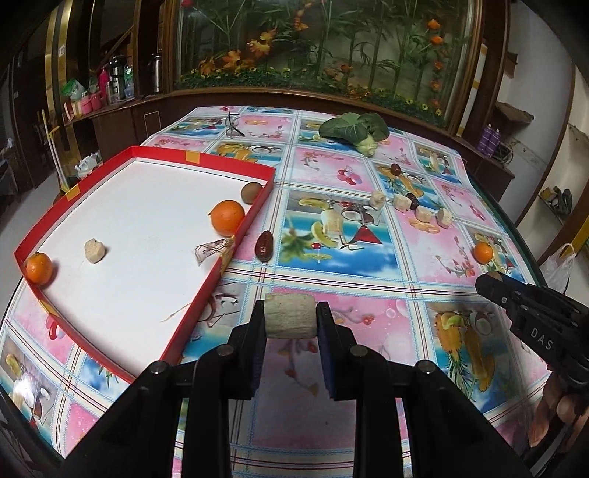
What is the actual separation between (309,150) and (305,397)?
0.364 metres

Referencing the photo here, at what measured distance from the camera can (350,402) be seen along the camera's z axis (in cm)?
12.2

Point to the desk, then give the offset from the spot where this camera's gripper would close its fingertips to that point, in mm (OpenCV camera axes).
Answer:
[331, 177], offset (58, -138, 181)

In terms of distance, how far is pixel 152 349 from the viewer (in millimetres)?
124

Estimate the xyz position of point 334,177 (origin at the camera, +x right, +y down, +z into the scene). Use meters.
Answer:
(0.061, -0.104, 0.314)

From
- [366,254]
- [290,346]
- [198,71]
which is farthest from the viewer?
[198,71]

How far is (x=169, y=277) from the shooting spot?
163mm

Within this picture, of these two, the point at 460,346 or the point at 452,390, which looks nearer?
the point at 452,390

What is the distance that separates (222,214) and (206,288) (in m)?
0.068

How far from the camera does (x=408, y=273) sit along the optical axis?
0.205 metres

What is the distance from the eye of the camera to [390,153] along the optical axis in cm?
42.9

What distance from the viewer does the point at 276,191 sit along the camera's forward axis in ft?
0.888

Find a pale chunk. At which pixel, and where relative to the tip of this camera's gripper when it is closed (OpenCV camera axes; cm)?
(291, 320), offset (0.0, -0.2, -2.9)

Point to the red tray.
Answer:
[206,294]

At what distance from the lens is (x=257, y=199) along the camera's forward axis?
0.211 m

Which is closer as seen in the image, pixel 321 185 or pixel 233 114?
pixel 321 185

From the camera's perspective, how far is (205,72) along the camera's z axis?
928mm

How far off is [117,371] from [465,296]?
1.027 feet

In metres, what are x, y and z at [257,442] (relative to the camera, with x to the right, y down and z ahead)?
(-0.021, 0.116, 0.098)

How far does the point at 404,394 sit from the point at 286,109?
0.580 m
